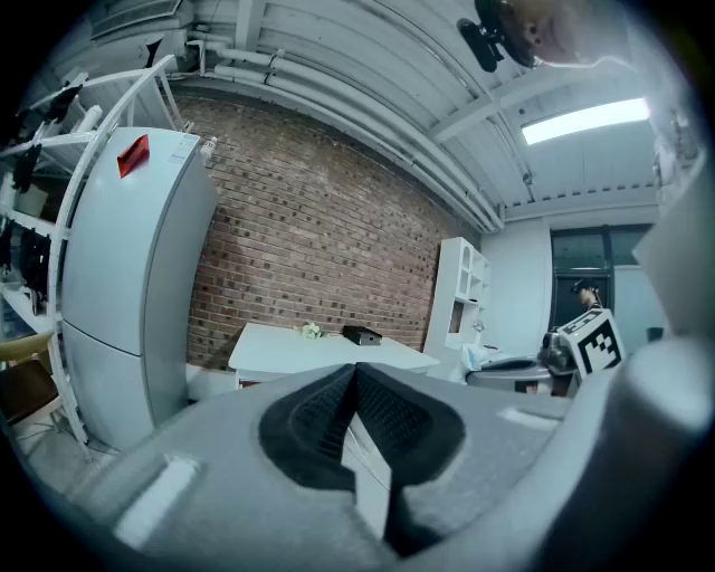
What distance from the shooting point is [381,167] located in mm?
1513

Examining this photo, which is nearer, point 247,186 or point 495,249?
point 247,186

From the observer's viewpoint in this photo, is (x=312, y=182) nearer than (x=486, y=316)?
Yes

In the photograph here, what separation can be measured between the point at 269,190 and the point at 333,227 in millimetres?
556

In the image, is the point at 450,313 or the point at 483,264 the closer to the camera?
the point at 450,313

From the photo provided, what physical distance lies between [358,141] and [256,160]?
0.98 m

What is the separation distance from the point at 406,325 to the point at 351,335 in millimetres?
743

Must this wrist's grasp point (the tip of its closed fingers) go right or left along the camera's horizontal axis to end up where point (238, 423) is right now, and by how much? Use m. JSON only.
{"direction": "left", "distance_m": 0.048}

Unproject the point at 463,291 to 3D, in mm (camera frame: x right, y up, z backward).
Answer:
(1212, -88, -1749)

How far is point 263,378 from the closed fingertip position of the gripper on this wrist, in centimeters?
71.7

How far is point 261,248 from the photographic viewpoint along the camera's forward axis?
1065mm

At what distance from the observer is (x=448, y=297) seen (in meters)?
1.69

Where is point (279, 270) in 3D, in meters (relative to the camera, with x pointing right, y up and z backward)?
(-0.541, 0.088, -1.130)

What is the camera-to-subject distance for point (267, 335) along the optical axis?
912 mm

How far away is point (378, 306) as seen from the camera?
1.54 metres

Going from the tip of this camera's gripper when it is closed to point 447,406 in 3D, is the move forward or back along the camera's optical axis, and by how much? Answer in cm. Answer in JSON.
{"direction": "back", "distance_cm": 6.0}

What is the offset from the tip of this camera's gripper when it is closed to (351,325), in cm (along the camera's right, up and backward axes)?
(-5.5, -30.8, -130.6)

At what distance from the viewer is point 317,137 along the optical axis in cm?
119.1

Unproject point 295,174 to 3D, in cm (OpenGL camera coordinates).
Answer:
(-47.3, 84.0, -113.7)

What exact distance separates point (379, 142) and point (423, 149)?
0.46 meters

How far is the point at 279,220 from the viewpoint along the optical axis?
43.70 inches

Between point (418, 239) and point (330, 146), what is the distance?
1278 mm

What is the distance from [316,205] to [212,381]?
4.988 ft

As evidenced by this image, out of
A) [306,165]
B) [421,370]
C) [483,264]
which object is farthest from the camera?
[483,264]

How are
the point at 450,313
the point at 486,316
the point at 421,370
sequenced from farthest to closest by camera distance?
the point at 486,316, the point at 450,313, the point at 421,370

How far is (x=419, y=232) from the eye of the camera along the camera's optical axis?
1785 mm

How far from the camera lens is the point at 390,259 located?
1.59m
